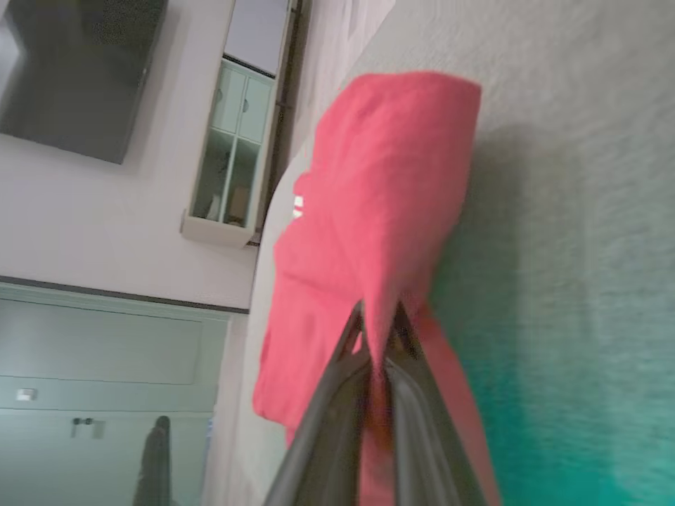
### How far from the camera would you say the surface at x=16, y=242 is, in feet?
Its depth is about 6.0 ft.

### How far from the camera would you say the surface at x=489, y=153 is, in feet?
Its depth is about 0.4 ft.

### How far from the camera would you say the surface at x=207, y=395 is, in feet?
Its depth is about 8.1 ft.

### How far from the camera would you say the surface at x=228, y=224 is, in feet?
Its depth is about 6.5 ft.

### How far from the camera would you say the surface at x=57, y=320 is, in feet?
Its depth is about 7.3 ft.

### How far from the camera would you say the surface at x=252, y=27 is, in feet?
Its depth is about 7.4 ft.

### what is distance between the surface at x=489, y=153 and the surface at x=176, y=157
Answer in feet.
Roughly 7.8 ft in a straight line.

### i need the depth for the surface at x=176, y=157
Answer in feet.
It's 7.2 ft away.

